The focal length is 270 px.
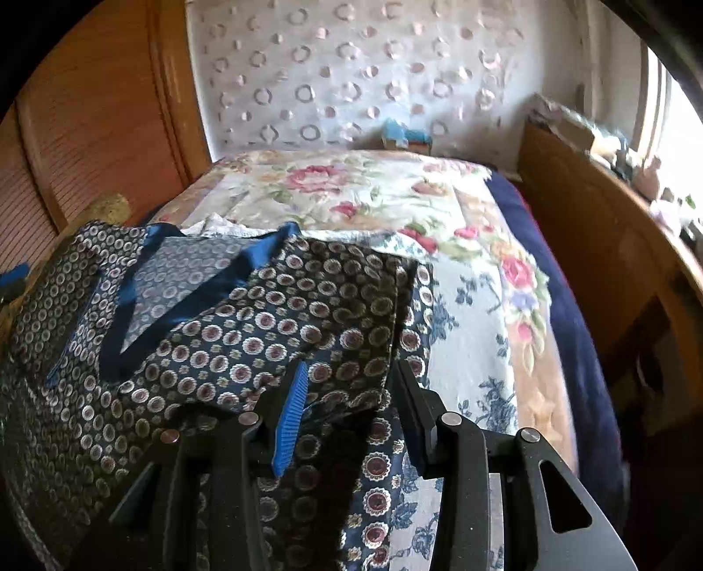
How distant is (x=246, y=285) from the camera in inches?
10.25

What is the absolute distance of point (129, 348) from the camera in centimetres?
21.7

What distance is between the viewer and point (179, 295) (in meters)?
0.267

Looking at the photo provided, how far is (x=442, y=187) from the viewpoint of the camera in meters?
0.996

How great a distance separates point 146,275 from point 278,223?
567 mm

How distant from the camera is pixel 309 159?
3.986 feet

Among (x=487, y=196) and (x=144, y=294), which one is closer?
(x=144, y=294)

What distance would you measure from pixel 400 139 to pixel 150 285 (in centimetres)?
177.6

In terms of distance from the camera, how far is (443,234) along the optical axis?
765mm

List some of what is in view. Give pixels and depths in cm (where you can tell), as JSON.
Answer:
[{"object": "flowered bedspread", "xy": [352, 185], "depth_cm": 99.4}, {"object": "garment", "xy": [264, 325]}]

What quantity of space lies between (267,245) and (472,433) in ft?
0.890

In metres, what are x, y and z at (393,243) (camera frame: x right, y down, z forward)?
(0.102, -0.136, 0.647)

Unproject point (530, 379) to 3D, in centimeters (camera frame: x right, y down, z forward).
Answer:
(36.6, 16.1, 46.5)

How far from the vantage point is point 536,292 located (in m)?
0.622

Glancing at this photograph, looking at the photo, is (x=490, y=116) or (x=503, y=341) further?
(x=490, y=116)

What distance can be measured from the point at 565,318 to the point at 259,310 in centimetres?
71.3

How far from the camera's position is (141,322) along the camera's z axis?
24.1 cm

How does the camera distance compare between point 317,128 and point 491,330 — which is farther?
point 317,128
